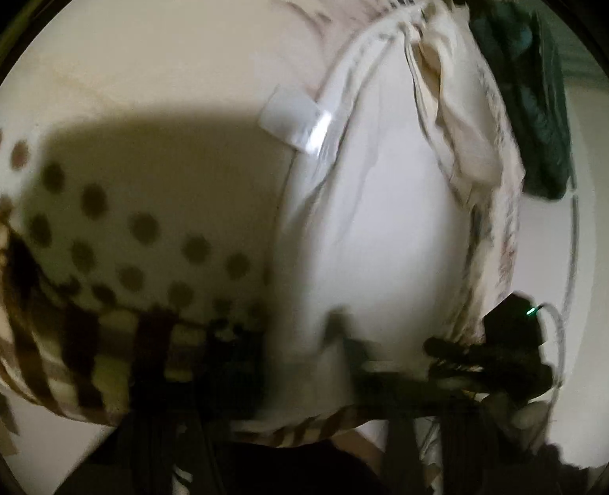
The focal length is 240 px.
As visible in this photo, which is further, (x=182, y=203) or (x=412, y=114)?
(x=412, y=114)

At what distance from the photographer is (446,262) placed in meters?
0.195

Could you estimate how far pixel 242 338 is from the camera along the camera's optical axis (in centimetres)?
9.1

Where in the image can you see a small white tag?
[293, 118]

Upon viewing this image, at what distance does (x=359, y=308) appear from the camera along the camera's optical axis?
12.9 centimetres

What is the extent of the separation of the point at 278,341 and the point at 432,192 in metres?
0.152

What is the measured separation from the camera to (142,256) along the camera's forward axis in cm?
6.4

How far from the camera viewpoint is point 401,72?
0.430 feet

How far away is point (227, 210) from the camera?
0.081 metres

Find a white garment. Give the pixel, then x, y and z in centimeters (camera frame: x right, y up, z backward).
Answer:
(368, 211), at (3.4, 1.9, -12.3)

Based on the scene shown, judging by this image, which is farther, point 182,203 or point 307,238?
point 307,238

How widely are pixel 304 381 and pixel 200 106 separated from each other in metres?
0.130

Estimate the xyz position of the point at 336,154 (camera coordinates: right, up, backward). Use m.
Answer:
(0.015, 0.043, -0.106)

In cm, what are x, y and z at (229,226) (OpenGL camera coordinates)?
(-2.7, 0.8, -8.2)

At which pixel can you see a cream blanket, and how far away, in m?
[155,74], 0.054 m

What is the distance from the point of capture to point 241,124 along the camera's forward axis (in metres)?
0.078

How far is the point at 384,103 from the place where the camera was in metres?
0.123

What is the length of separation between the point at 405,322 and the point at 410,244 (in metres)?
0.060

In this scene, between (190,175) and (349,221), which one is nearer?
(190,175)

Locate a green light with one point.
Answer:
(531, 311)

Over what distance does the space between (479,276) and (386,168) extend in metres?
0.265
